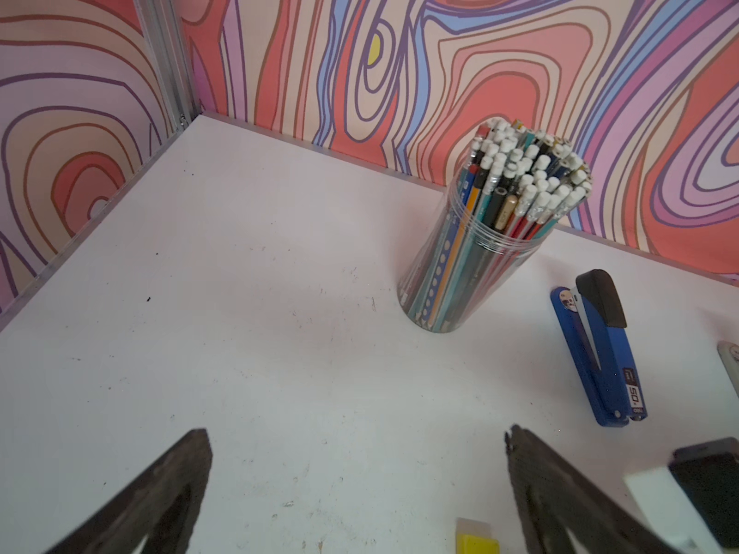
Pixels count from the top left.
[request] From the camera's point of view, which is nearer: pixel (x=37, y=22) or pixel (x=681, y=100)?
[reply] pixel (x=37, y=22)
[request] Of the two, pixel (x=545, y=474) and pixel (x=454, y=402), which is closest to the camera?
[reply] pixel (x=545, y=474)
[request] From the camera, how far is the blue stapler at pixel (x=602, y=354)? Answer in centimetres. Roughly is fine. Leave out the unit.
[reply] 33
[request] the depth at pixel (x=326, y=328)? Answer in centimetres. Roughly is fine. Leave out the unit.
[reply] 31
[request] Give the depth of pixel (x=48, y=49) relative to the camera. Answer in centimetres. Roughly is fine. Leave out the unit.
[reply] 27
